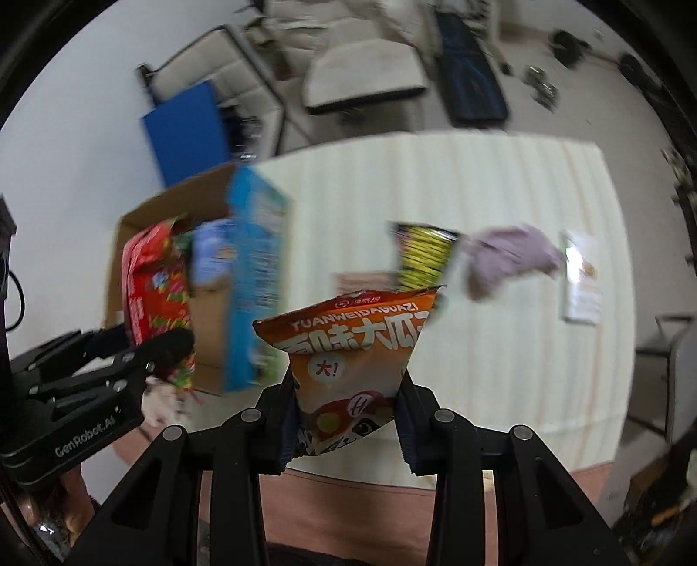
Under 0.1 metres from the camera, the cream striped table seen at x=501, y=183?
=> no
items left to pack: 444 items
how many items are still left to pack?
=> 444 items
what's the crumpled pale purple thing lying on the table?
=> it looks like a bunched-up piece of cloth.
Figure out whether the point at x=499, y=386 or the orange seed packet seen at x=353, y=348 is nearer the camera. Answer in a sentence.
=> In the depth comparison of the orange seed packet seen at x=353, y=348 and the point at x=499, y=386, the closer one is the orange seed packet seen at x=353, y=348.
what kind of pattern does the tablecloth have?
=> it has soft vertical stripes on a cream background.
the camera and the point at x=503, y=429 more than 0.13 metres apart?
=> yes
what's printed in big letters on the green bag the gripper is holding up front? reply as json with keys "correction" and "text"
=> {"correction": "the bag in the front gripper is orange, not green", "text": "YUANWEIDAGUAZI"}
